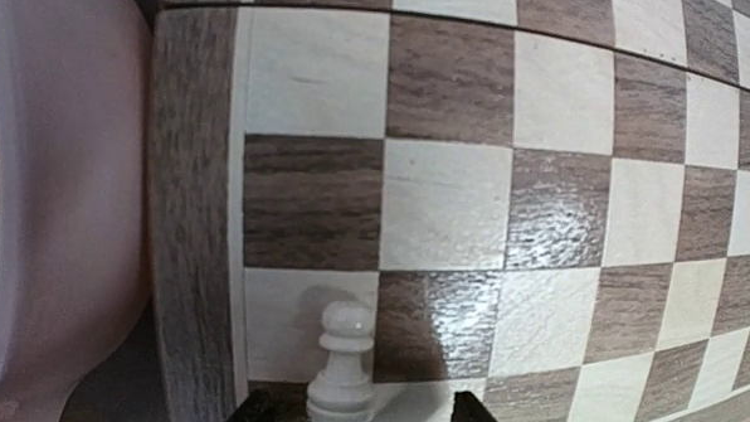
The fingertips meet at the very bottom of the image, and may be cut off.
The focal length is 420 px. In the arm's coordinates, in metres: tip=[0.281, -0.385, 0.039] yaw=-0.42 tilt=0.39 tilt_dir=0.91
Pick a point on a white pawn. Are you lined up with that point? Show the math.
White pawn: pixel (340, 393)
Where the gripper would land: (363, 412)
Offset right in the image ≈ -0.005 m
Offset up in the image ≈ 0.007 m
Image right, in the arm's axes = (cos(yaw), sin(yaw)) = (cos(-0.42), sin(-0.42)) = (0.913, -0.408)
Image up, in the arm's axes = (-sin(yaw), cos(yaw)) = (0.408, 0.913)
Move = offset right × image right + offset up × image up = -0.005 × (0.913, -0.408) + 0.007 × (0.408, 0.913) = (-0.002, 0.008) m
New position = tip + move = (0.281, -0.385) + (-0.002, 0.008) = (0.279, -0.377) m
Length of the move = √((-0.002)² + 0.008²) = 0.008 m
Lined up (within 0.02 m)? 0.008 < 0.02, so yes
